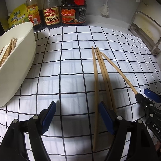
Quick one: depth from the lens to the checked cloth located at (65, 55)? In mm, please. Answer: 173 millimeters.
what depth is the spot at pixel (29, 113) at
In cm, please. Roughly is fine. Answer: 11 centimeters.
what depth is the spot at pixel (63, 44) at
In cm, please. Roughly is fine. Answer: 19 centimeters.
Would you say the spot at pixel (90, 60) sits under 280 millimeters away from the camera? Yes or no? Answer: Yes.
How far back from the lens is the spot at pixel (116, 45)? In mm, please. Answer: 204 millimeters.
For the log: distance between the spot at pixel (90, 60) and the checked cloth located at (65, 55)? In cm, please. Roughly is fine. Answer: 6 centimeters.
